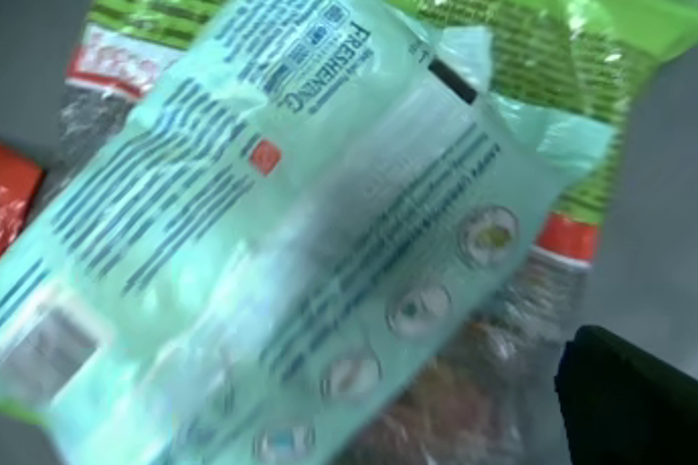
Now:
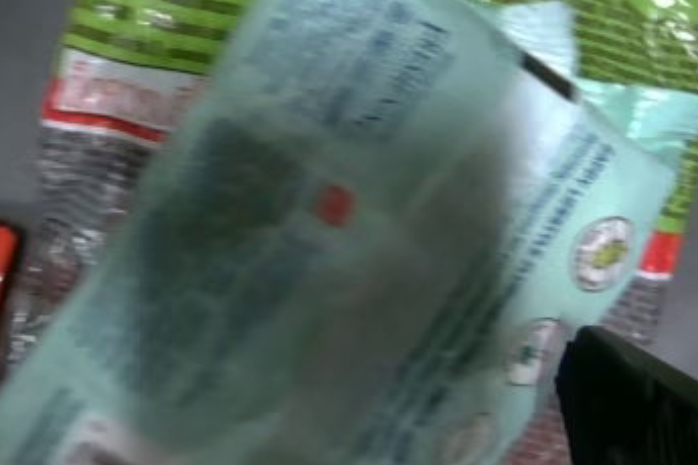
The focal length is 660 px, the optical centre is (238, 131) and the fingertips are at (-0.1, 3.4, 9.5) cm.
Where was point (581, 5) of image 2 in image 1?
[508, 15]
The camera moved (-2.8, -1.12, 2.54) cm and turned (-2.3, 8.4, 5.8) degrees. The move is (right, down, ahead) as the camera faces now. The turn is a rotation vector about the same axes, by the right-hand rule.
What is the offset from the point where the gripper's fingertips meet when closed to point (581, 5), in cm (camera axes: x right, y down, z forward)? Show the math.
In image 1: (508, 15)
Lens distortion: small
With the camera's turn undone = (508, 15) rotated by (2.3, -8.4, -5.8) degrees = (389, -28)
Disparity in x = 389 - 581 = -192 px
Pixels from centre = 389 - 238 = 151 px
Depth = (focal length * move right - pixels from centre * move ahead) / disparity = (660 * (-2.8) - 151 * 2.54) / (-192) = (-1848 - 383.54) / (-192) = -2231.54 / (-192) = 11.6 cm
Right of the camera = (x - centre x) * depth / focal length = (581 - 238) * 11.6 / 660 = 6.0 cm
Down from the camera = (y - centre y) * depth / focal length = (5 - 131) * 11.6 / 660 = -2.2 cm
From the fingertips = (right, down, depth) - fingertips = (6.0, -2.2, 11.6) - (-0.1, 3.4, 9.5) = (6.1, -5.6, 2.1) cm
Is that point where the fingertips would close? no
